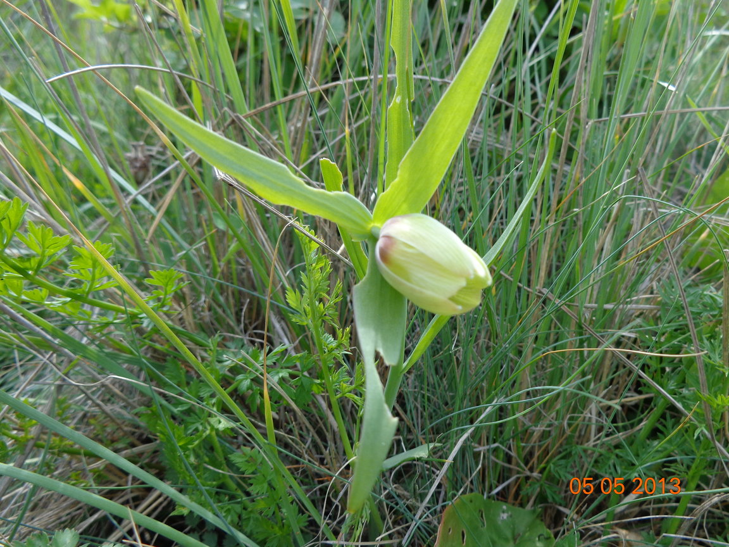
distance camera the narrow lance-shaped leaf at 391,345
The depth of the narrow lance-shaped leaf at 391,345 is 0.253 metres.
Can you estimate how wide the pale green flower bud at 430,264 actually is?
Edge to edge, the pale green flower bud at 430,264 spans 0.024 metres.
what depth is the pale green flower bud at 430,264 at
The pale green flower bud at 430,264 is at a depth of 0.247 metres.
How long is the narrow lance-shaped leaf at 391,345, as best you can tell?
The object referred to as the narrow lance-shaped leaf at 391,345 is roughly 0.081 metres long.
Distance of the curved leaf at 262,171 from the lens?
The picture puts the curved leaf at 262,171 at a depth of 0.247 metres.
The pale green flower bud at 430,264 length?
The maximum extent of the pale green flower bud at 430,264 is roughly 0.038 metres.
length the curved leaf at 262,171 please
The real-world length of the curved leaf at 262,171 comes to approximately 0.083 metres.
